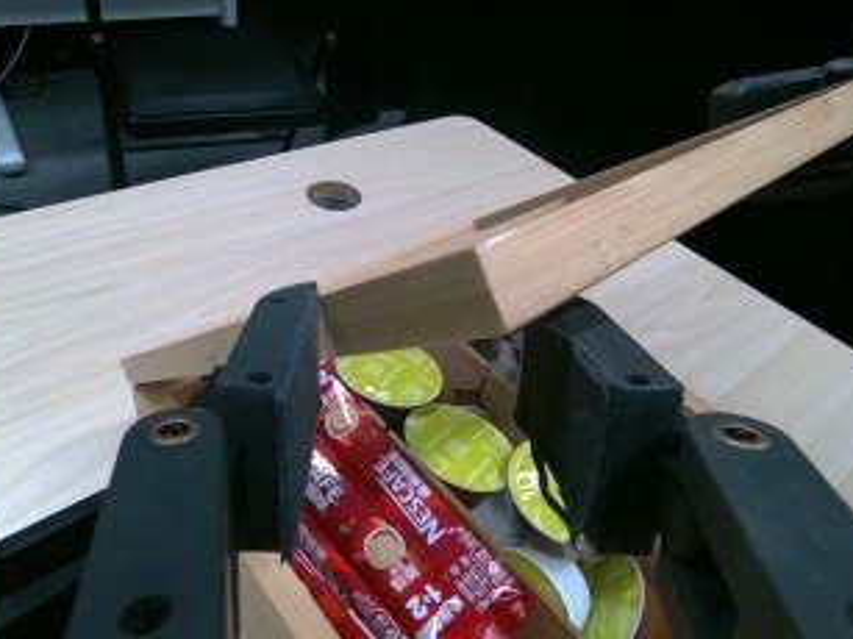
how wide the lid at pixel (x=459, y=445) is?
~50 mm
